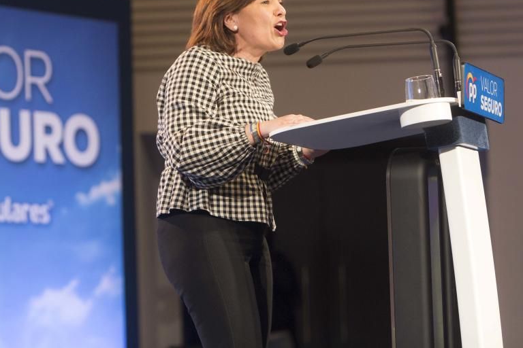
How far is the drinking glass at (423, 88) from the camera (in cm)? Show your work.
Edge pixels: (404, 88), (437, 88)
True size across the line of sight ≈ 7.7 cm
Size in the image = 437 − 404 = 33 px
Focal length ≈ 3290 px
Depth = focal length × true size ÷ size in the image = 3290 × 7.7 ÷ 33 = 767.7 cm
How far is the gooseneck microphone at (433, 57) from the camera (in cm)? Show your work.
Edge pixels: (291, 45), (462, 81)
True size across the line of sight ≈ 40.9 cm
Size in the image = √((462 − 291)² + (81 − 45)²) = 175 px
Depth = focal length × true size ÷ size in the image = 3290 × 40.9 ÷ 175 = 768.9 cm
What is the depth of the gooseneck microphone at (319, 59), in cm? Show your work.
Edge pixels: (283, 48), (443, 82)
True size across the line of sight ≈ 38.8 cm
Size in the image = √((443 − 283)² + (82 − 48)²) = 164 px
Depth = focal length × true size ÷ size in the image = 3290 × 38.8 ÷ 164 = 778.4 cm
